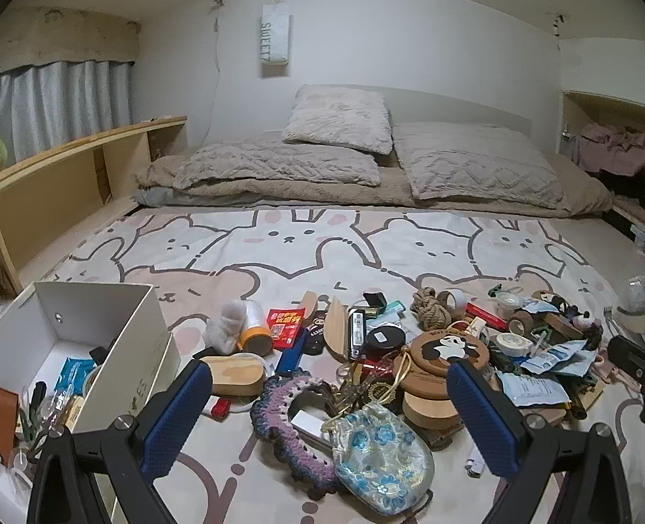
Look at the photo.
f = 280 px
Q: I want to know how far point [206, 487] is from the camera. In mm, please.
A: 181
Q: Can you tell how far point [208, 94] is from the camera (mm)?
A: 1066
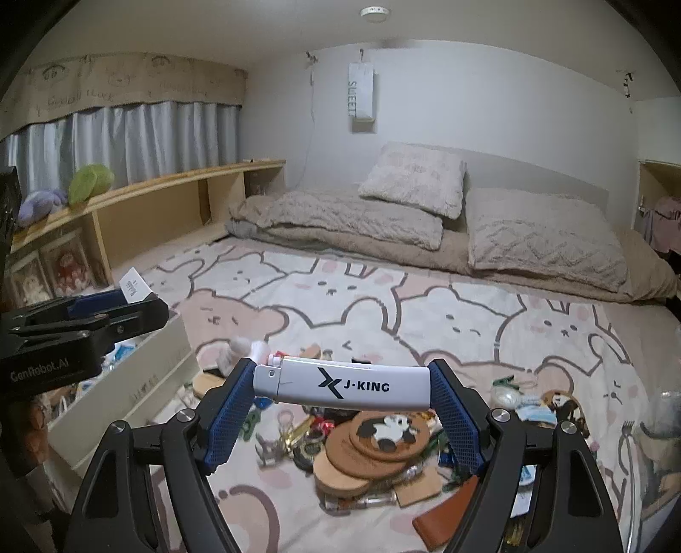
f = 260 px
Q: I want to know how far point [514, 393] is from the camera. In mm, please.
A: 317
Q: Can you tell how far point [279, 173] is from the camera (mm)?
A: 1333
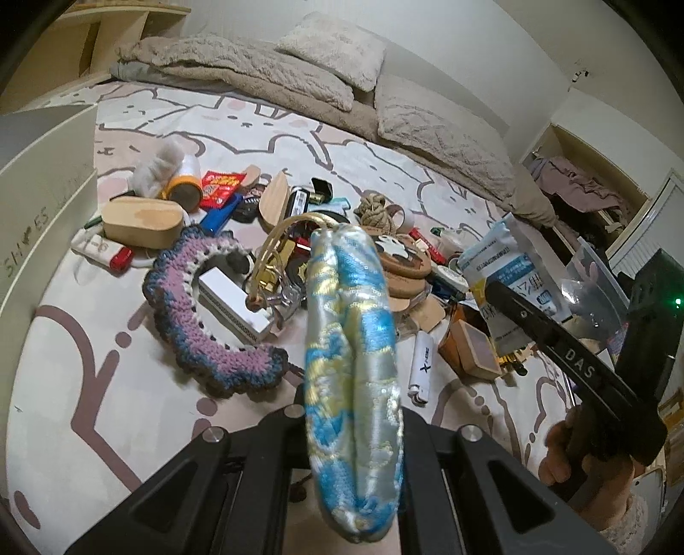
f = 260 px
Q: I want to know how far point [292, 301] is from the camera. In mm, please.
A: 198
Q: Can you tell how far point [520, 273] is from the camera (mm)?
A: 161
